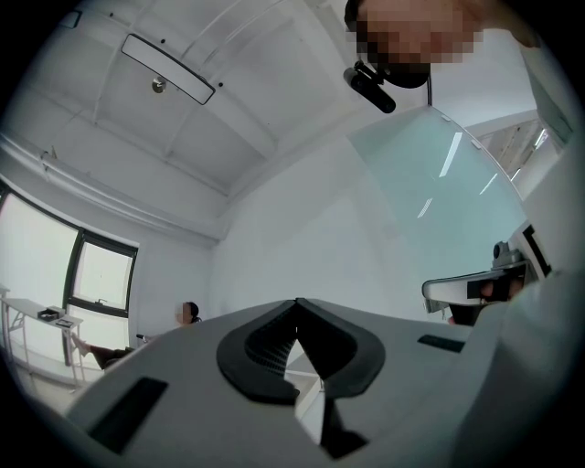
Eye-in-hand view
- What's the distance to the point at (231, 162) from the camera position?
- 219.0 cm
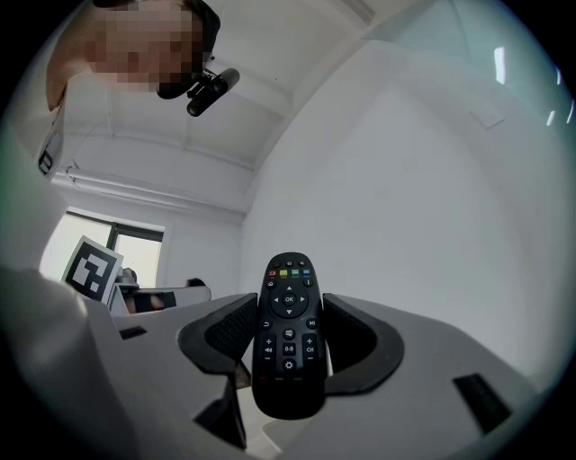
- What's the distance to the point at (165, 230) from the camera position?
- 137.2 cm
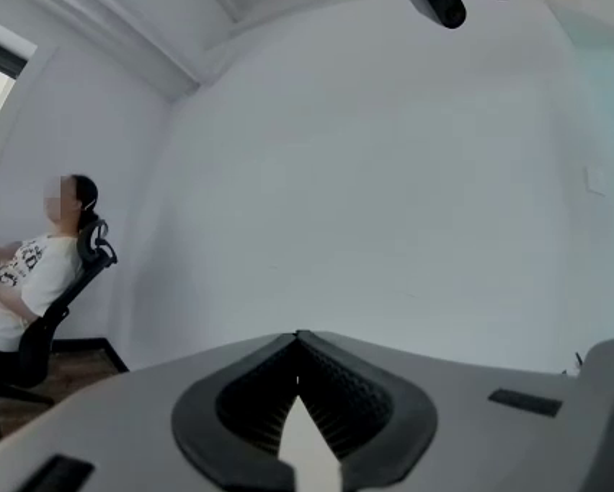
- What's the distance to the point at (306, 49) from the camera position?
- 87.1 cm
